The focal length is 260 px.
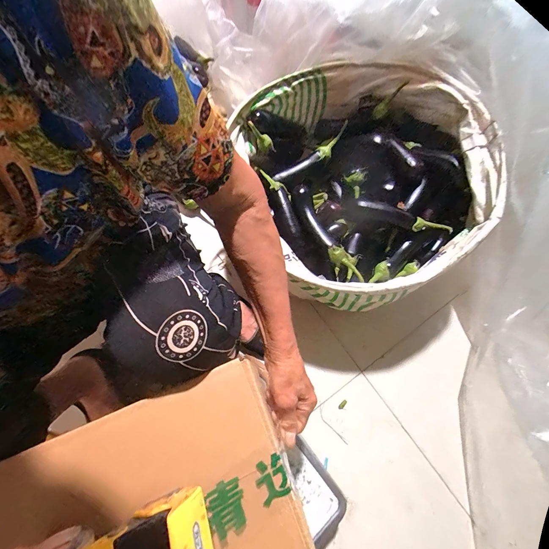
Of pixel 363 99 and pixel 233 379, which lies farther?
pixel 363 99

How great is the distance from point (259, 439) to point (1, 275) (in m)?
0.27

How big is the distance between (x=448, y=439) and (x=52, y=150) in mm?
793

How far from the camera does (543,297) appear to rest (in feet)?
2.01

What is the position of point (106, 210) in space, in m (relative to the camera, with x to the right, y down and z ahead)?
(-0.177, -0.067, 0.277)

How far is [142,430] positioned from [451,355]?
0.67 metres

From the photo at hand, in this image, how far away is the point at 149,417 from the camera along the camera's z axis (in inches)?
9.25

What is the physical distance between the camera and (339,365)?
0.63 metres

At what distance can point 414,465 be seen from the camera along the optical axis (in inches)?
21.90

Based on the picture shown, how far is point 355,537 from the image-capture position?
0.51m

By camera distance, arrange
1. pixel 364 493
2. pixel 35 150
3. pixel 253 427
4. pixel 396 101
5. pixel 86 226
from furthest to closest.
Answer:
pixel 396 101
pixel 364 493
pixel 86 226
pixel 253 427
pixel 35 150

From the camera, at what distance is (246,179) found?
308mm

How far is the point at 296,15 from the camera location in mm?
622

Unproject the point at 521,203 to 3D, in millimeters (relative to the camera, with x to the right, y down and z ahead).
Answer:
(512, -148, 545)

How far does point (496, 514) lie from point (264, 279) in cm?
68.6

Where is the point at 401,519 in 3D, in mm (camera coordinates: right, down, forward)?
(253, 489, 525)

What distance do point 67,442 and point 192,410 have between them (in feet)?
0.34

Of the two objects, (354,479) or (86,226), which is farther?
(354,479)

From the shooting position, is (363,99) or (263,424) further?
(363,99)

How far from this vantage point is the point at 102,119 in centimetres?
18.4

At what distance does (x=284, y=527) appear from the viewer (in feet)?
0.70

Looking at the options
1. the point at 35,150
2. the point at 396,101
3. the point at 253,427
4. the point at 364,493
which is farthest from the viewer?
the point at 396,101
